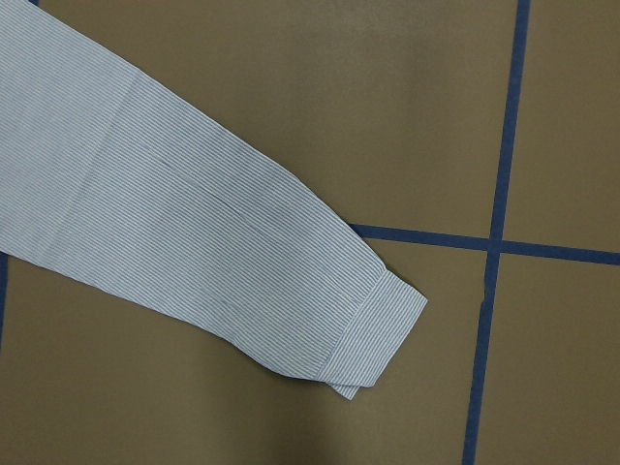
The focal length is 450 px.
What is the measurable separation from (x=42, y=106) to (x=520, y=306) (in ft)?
1.392

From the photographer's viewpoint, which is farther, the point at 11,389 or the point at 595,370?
the point at 11,389

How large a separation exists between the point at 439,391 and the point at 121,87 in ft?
1.177

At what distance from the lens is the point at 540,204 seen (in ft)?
1.161

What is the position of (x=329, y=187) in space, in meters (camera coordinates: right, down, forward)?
(0.015, -0.035, 0.363)

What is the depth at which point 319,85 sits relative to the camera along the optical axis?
361 millimetres

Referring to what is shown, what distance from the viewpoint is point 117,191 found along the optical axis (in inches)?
14.57

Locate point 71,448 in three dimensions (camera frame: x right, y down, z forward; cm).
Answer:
(-20.2, 18.3, 37.5)

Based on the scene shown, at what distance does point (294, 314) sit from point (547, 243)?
0.209 meters

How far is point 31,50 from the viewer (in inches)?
14.65

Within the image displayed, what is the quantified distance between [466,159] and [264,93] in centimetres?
17.0

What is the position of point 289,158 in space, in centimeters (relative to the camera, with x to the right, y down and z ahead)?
(-1.8, -5.9, 36.4)

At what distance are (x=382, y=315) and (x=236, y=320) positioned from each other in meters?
0.117

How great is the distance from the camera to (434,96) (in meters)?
0.356

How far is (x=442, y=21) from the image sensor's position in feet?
1.165

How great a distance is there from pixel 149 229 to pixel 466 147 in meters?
0.265

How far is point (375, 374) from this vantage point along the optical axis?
0.358 metres

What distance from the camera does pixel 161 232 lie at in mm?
368

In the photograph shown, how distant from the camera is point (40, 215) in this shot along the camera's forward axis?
1.226 feet
